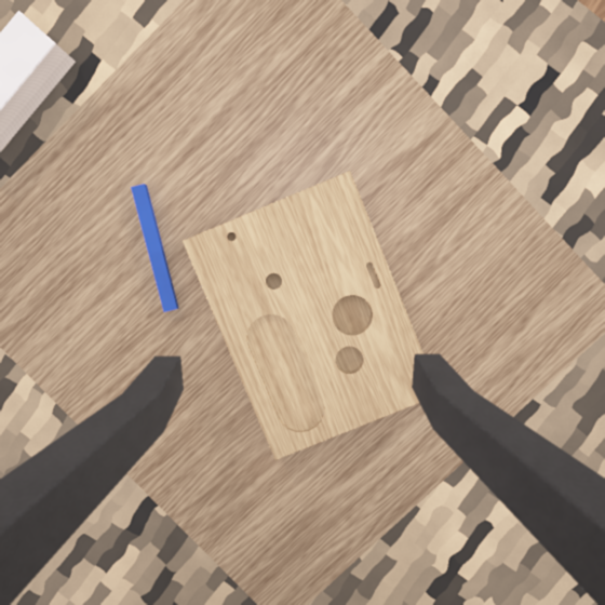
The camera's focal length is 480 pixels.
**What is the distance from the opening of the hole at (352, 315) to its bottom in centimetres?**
1.3 centimetres

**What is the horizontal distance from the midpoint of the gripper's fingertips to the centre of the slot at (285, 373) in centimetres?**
4.8 centimetres

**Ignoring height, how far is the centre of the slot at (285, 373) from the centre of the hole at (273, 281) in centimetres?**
7.1 centimetres

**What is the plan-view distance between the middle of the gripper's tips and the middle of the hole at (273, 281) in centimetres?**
3.3 centimetres

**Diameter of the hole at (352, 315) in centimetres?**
3.1 centimetres

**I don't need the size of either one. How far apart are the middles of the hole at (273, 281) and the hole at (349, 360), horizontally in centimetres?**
8.3 centimetres

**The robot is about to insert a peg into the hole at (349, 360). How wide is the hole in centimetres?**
2.1 centimetres

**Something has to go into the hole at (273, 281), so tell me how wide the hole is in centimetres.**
1.2 centimetres

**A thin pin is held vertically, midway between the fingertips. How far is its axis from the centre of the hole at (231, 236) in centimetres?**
7.9 centimetres

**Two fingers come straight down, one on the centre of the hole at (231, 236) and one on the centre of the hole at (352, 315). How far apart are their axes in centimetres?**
10.8 centimetres

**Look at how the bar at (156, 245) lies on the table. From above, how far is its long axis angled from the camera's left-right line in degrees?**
76 degrees

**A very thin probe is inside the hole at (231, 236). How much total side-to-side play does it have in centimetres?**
0.7 centimetres

